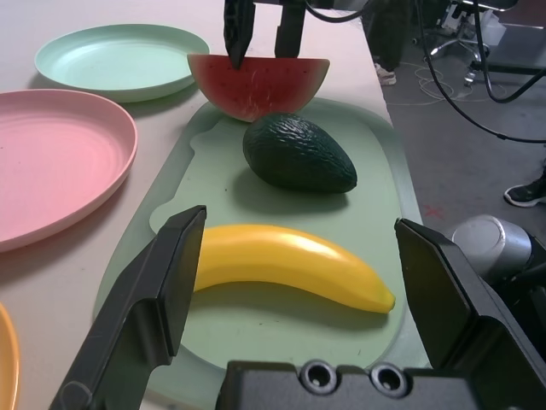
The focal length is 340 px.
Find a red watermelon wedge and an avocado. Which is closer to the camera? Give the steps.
Red watermelon wedge: at (266, 85), depth ≈ 30.9 cm
Avocado: at (288, 151), depth ≈ 24.3 cm
Compare the depths: 24.3 < 30.9
Closer to the camera: avocado
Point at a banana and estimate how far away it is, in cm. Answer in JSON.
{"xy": [270, 254], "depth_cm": 18.4}
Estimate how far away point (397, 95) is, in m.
2.214
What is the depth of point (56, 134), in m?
0.296
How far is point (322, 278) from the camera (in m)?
0.181
